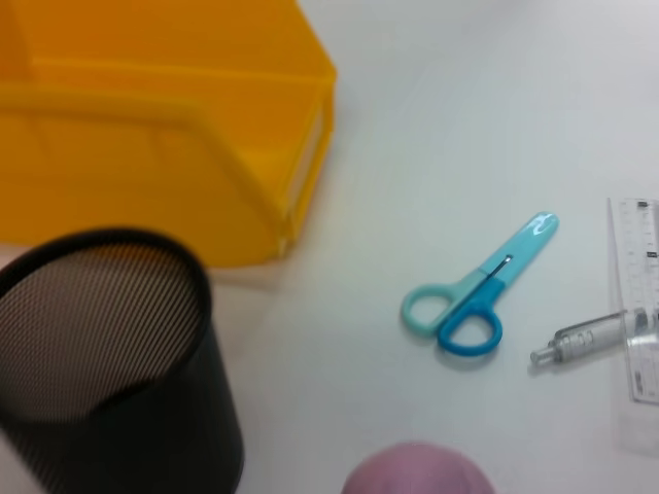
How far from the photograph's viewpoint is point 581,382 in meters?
0.299

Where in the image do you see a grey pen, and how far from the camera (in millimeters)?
[582, 333], 308 millimeters

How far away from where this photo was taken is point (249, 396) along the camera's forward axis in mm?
302

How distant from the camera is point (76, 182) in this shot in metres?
0.324

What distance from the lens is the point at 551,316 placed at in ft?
1.073

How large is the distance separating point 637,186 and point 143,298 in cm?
30.8

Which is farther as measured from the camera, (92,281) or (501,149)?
(501,149)

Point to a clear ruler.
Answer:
[640, 310]

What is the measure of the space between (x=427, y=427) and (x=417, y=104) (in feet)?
0.878

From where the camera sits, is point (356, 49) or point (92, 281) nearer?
point (92, 281)

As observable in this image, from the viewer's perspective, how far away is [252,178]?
29.6 centimetres

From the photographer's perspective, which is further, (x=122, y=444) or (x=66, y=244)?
(x=66, y=244)

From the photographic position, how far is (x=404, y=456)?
0.226 metres

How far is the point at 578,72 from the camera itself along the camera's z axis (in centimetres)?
49.2

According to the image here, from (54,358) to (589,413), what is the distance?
23.4 cm

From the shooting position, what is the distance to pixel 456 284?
33.8 centimetres

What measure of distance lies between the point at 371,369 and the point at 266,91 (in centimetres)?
19.3

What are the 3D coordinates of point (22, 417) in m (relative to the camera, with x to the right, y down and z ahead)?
(-0.086, 0.048, 0.183)

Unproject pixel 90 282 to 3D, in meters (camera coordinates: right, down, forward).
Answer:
(-0.091, 0.013, 0.248)
